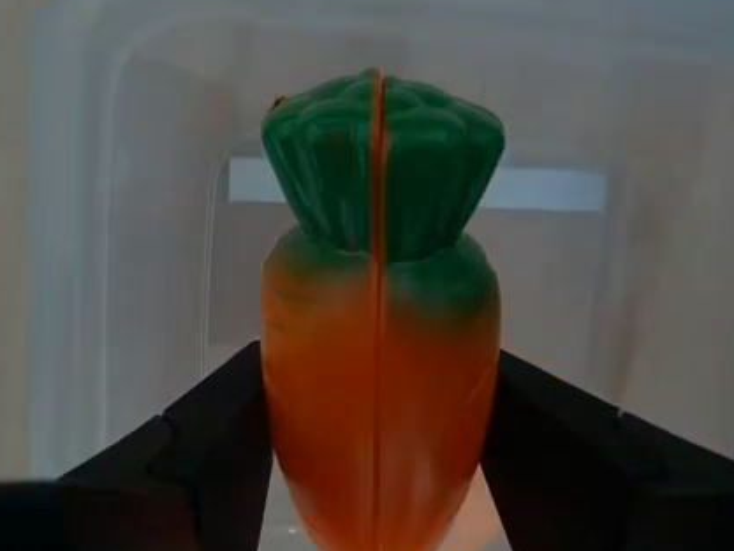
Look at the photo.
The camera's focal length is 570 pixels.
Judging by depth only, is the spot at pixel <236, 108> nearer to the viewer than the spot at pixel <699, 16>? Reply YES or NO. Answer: YES
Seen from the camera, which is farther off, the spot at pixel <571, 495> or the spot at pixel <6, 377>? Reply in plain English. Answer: Between the spot at pixel <571, 495> and the spot at pixel <6, 377>, the object deeper in the scene is the spot at pixel <6, 377>.
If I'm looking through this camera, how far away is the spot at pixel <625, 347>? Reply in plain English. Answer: Relative to the camera, the spot at pixel <625, 347> sits at a depth of 20.5 centimetres.
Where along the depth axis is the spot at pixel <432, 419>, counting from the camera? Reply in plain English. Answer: Relative to the camera, the spot at pixel <432, 419> sits at a depth of 8.5 centimetres.
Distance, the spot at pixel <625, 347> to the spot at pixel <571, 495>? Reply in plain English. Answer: From the spot at pixel <625, 347> to the spot at pixel <571, 495> it is 14.8 centimetres.
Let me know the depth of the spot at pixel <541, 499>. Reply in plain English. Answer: The image puts the spot at pixel <541, 499> at a depth of 7.9 centimetres.
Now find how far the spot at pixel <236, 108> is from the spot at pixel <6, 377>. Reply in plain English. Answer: Taking depth into account, the spot at pixel <6, 377> and the spot at pixel <236, 108> are 10.6 centimetres apart.
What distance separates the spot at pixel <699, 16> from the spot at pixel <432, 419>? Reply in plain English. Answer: The Euclidean distance from the spot at pixel <699, 16> to the spot at pixel <432, 419> measures 17.6 centimetres.
